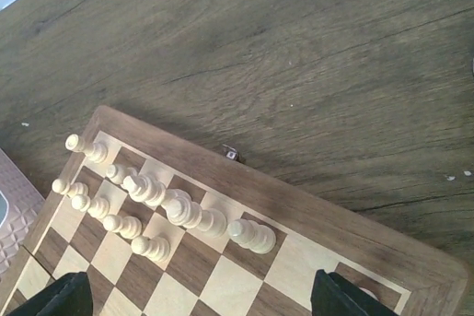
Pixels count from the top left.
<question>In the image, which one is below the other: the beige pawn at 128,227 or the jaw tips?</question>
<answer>In the image, the jaw tips are below the beige pawn at 128,227.</answer>
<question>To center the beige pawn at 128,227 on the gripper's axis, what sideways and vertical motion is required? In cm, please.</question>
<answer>You'd move 5.0 cm left and 7.3 cm down.</answer>
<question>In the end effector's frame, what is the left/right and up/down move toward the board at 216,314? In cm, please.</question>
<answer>Move the gripper 1.0 cm right and 9.6 cm down.</answer>
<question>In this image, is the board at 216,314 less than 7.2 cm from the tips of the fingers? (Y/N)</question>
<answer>N</answer>
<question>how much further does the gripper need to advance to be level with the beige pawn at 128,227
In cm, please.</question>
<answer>I'd say 13.4 cm.</answer>
